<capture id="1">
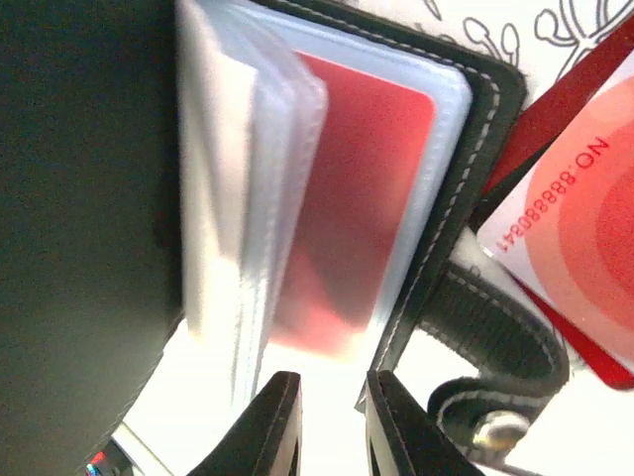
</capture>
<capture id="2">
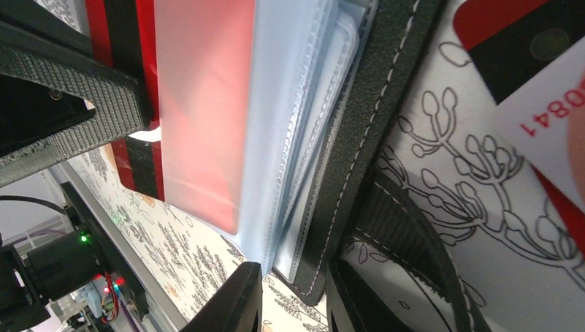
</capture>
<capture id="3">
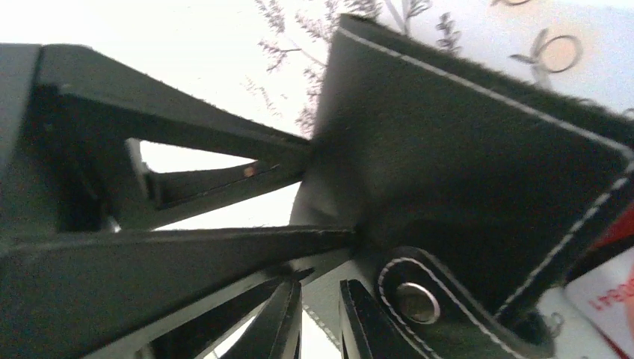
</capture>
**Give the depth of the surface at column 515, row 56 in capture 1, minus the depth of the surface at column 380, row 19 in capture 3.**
-2.0 cm

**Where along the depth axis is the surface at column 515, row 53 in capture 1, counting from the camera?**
7.2 cm

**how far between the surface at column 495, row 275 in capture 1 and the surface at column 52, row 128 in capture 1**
8.6 cm

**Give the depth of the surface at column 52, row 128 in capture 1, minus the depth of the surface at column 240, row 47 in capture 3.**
-8.6 cm

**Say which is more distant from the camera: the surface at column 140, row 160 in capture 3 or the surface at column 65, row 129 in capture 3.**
the surface at column 140, row 160 in capture 3

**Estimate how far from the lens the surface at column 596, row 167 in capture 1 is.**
6.9 cm

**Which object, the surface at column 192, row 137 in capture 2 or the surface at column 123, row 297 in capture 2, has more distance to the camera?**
the surface at column 123, row 297 in capture 2

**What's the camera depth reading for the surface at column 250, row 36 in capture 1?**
7.7 cm

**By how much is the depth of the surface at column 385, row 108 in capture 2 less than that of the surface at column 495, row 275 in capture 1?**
2.9 cm

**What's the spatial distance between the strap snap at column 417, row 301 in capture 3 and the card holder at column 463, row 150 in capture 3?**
3.5 cm

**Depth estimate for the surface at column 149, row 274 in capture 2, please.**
29.4 cm

